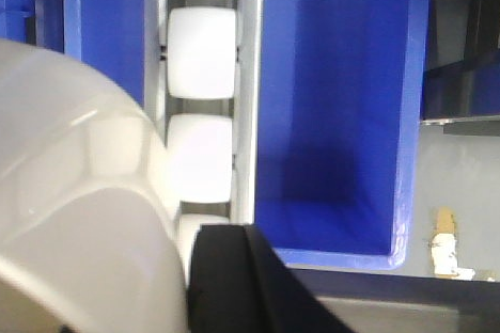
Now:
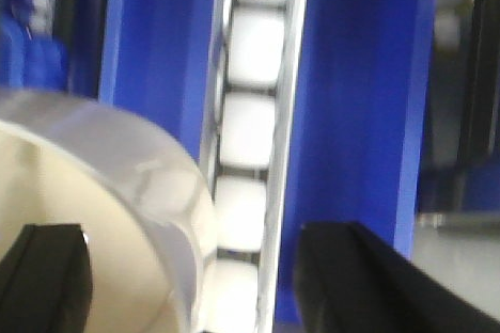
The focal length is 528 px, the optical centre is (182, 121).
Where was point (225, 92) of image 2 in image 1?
[172, 4]
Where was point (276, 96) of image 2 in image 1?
[237, 5]
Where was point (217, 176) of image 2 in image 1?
[171, 115]
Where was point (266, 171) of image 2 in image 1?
[233, 103]
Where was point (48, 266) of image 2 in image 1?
on the gripper
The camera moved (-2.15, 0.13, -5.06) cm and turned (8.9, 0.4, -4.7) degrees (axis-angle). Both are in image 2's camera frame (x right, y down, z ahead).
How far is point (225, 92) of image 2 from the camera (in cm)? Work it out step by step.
Same point in image 1: (172, 4)
Lens distortion: small
Without the rotation = (172, 4) rotated by (-8.9, -0.4, 4.7) degrees = (175, 87)
Disparity in x = 175 - 225 = -50 px
Pixels from centre = 175 - 182 = -7 px
Depth = (focal length · move right - pixels from centre · move ahead) / disparity = (528 · (-2.15) - (-7) · (-5.06)) / (-50) = (-1135.2 - 35.42) / (-50) = -1170.62 / (-50) = 23.4 cm
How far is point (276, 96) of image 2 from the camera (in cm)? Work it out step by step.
Same point in image 1: (237, 5)
Lens distortion: small
Without the rotation = (237, 5) rotated by (-8.9, -0.4, 4.7) degrees = (238, 93)
Disparity in x = 238 - 276 = -38 px
Pixels from centre = 238 - 182 = 56 px
Depth = (focal length · move right - pixels from centre · move ahead) / disparity = (528 · (-2.15) - 56 · (-5.06)) / (-38) = (-1135.2 - (-283.36)) / (-38) = -851.84 / (-38) = 22.4 cm
